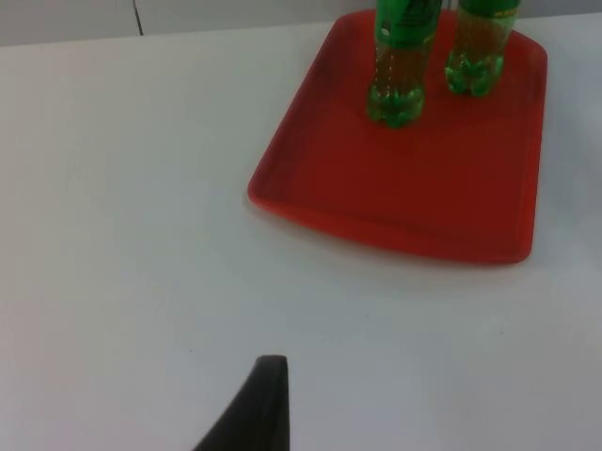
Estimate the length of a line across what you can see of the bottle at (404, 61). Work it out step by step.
Actual span ≈ 4.9 cm
Endpoints: (376, 59), (426, 64)
Apparent span = sqrt((426 - 376)^2 + (64 - 59)^2) = 50 px
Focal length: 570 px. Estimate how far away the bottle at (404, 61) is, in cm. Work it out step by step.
Distance from the camera = focal length * actual span / apparent span = 570 * 4.9 / 50 = 55.9 cm
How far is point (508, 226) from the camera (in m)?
0.52
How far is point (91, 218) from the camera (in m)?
0.53
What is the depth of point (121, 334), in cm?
45.2
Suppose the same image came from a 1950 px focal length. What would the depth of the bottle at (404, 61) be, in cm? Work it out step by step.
Distance from the camera = focal length * actual span / apparent span = 1950 * 4.9 / 50 = 191.1 cm
